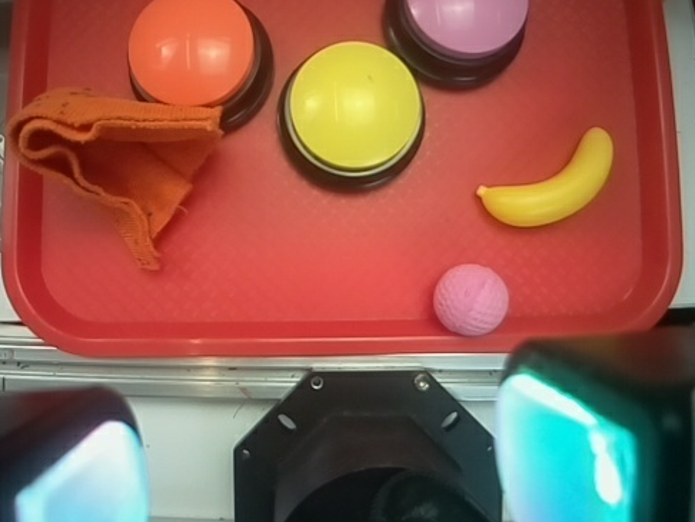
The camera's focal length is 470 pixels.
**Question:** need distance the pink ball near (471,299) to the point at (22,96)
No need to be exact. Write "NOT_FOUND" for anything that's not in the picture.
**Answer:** Estimated: 30cm.

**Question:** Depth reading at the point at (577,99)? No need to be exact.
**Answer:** It's 30cm away.

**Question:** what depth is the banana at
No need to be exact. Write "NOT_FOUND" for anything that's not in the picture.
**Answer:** About 28cm from the camera.

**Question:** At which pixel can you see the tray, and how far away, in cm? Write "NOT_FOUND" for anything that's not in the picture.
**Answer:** (322,312), 29cm

